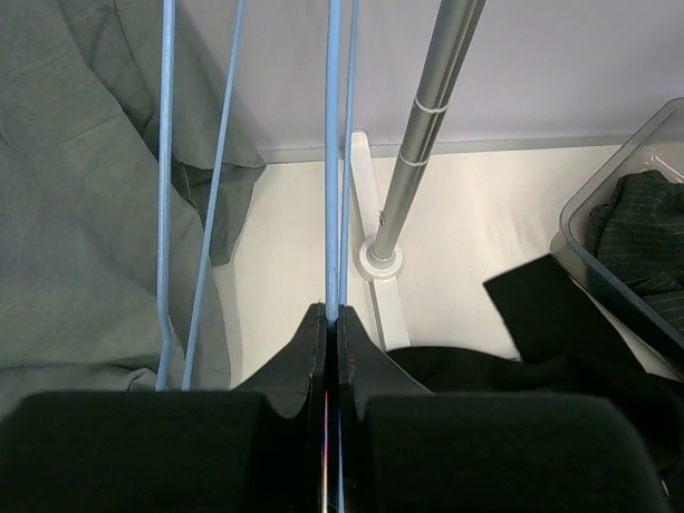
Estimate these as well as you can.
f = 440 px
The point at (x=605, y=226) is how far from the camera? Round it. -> 56 cm.
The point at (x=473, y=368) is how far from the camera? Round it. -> 48 cm.
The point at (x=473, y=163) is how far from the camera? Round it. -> 63 cm.
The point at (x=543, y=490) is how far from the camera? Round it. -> 3 cm.
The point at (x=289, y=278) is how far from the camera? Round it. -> 55 cm.
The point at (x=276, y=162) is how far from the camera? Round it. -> 61 cm.
